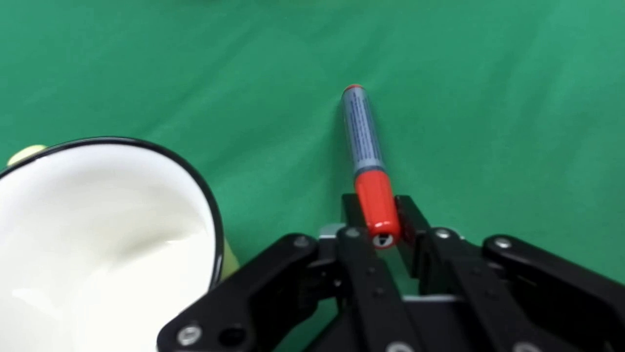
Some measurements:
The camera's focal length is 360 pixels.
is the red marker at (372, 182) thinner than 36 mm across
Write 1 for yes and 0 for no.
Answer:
1
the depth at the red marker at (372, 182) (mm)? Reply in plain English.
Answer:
The red marker at (372, 182) has a depth from the camera of 175 mm.
